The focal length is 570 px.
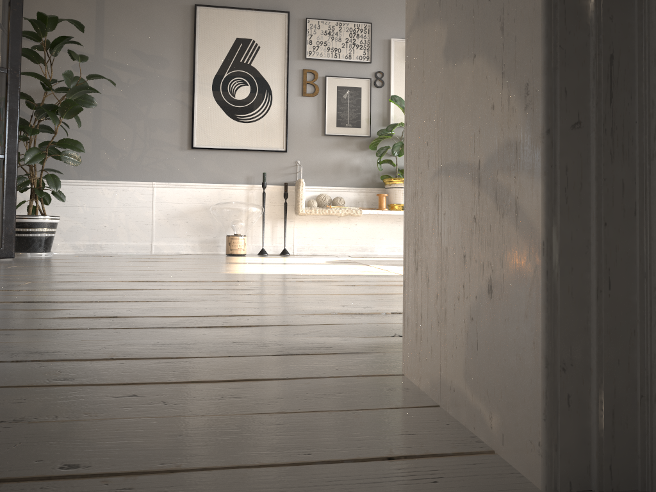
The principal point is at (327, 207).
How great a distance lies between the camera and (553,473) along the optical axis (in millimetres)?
503

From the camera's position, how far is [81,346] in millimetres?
1062

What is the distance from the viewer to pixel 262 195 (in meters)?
4.88

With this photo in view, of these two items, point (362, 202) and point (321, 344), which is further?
point (362, 202)

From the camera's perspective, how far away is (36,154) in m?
3.88

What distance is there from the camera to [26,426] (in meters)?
0.65

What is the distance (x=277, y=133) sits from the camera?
4905 mm

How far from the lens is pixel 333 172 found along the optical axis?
500 cm

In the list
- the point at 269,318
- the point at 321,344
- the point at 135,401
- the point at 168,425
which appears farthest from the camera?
the point at 269,318

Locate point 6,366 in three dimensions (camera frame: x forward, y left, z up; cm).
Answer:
(92, 52, -26)

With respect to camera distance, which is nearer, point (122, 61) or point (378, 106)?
point (122, 61)

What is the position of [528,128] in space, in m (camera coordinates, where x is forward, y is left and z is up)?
(0.54, -0.19, 0.07)

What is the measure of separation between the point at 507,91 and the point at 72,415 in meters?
0.63

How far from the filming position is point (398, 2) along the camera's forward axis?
203 inches

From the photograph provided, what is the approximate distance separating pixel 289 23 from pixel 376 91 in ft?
3.18

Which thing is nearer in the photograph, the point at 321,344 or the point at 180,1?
the point at 321,344

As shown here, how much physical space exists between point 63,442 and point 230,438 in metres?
0.17

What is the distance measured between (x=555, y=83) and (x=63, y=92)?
4360 mm

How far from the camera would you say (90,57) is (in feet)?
15.4

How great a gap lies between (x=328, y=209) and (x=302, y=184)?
0.96 feet

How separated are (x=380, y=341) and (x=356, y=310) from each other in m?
0.42

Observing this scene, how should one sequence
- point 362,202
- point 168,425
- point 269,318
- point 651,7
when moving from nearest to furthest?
1. point 651,7
2. point 168,425
3. point 269,318
4. point 362,202

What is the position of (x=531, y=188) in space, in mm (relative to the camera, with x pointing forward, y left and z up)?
(531, -190, 17)
